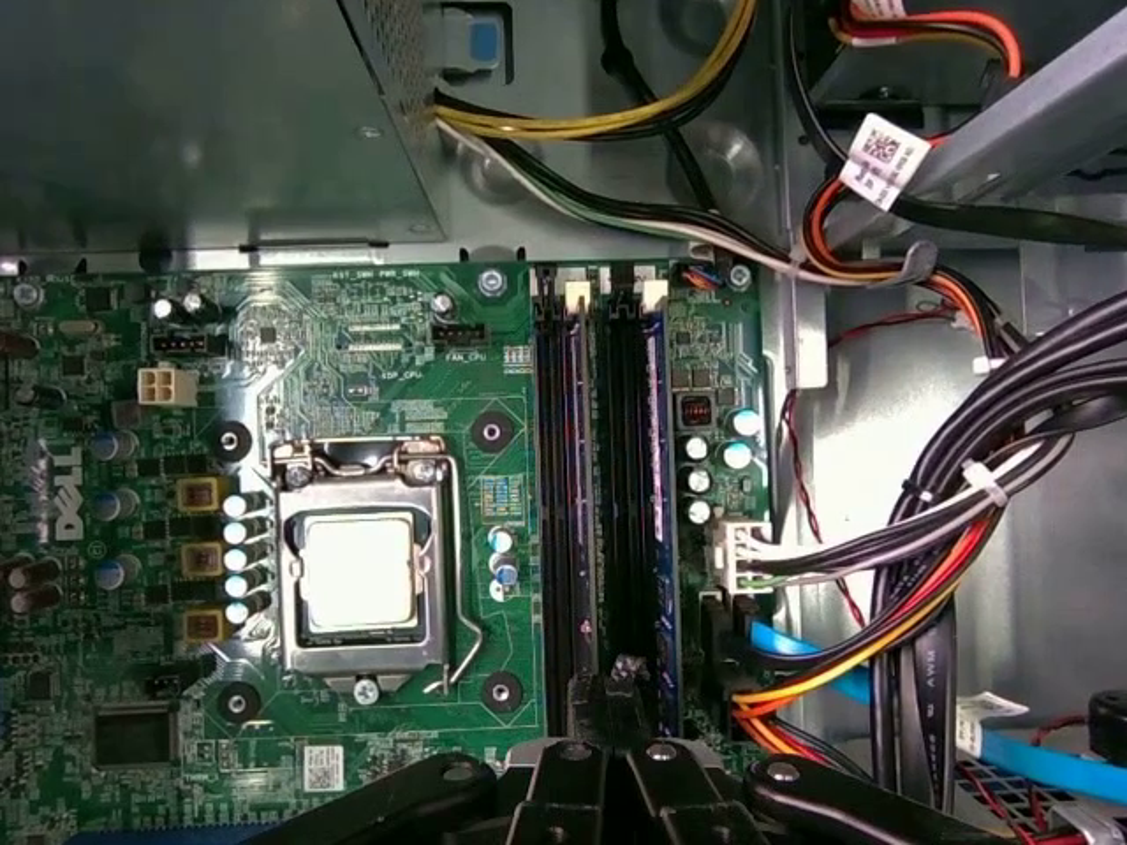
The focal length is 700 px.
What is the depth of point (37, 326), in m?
0.198
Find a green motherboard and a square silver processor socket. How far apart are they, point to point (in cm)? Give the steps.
Green motherboard: at (182, 404), depth ≈ 19.3 cm
Square silver processor socket: at (358, 585), depth ≈ 19.5 cm
Difference in the image plane ≈ 7.1 cm
Depth difference = 19.5 - 19.3 = 0.2 cm
Distance = sqrt(difference in the image plane^2 + depth difference^2) = sqrt(7.1^2 + 0.2^2) = 7.1 cm
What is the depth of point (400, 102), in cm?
14.1
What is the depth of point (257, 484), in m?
0.199
